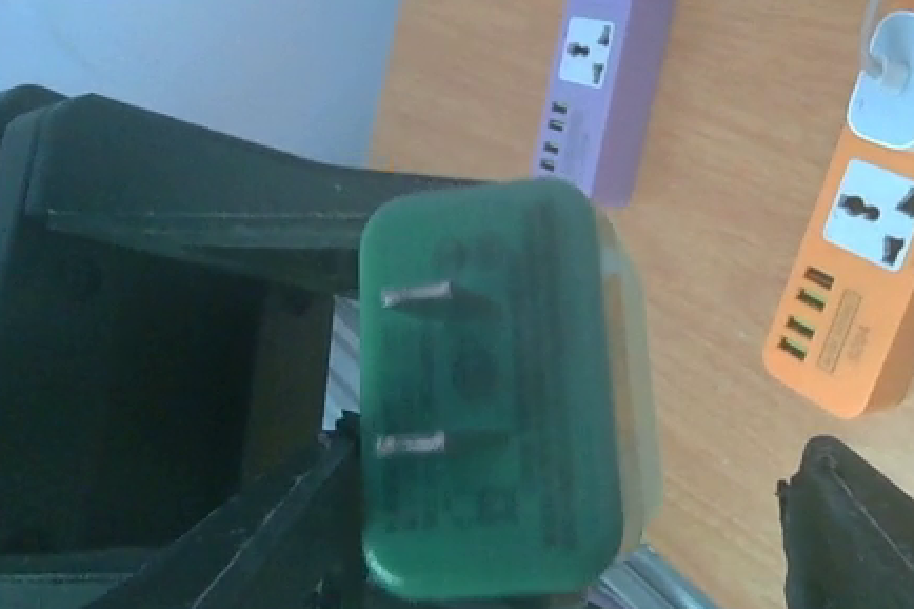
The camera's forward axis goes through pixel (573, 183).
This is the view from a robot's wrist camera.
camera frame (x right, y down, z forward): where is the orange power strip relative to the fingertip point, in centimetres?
(10.8, 1.0, 21.6)
